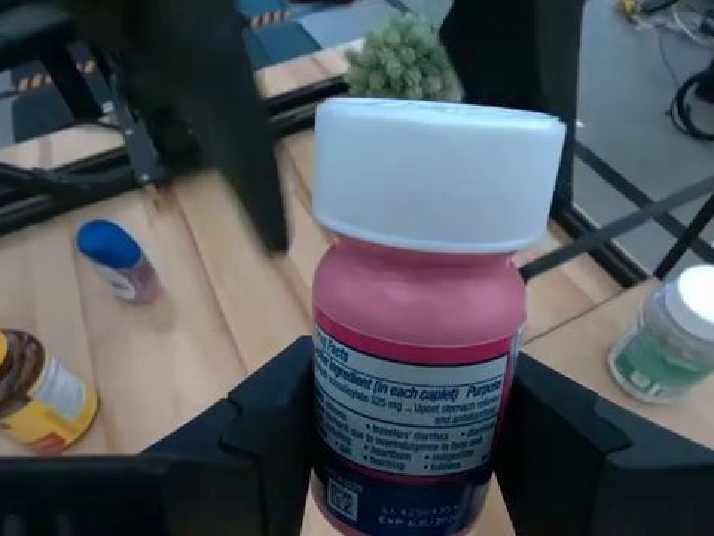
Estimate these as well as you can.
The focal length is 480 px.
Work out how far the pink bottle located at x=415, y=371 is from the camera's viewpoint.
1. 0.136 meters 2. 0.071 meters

2

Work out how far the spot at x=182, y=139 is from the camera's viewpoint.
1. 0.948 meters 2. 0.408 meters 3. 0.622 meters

3

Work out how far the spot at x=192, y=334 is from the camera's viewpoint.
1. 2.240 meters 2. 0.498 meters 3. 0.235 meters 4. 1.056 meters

2

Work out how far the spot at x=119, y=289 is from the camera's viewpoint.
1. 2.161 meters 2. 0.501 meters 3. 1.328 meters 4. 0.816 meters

2

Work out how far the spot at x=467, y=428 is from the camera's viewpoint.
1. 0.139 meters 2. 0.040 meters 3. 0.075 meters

3

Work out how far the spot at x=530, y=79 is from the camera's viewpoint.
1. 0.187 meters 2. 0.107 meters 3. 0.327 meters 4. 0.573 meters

2

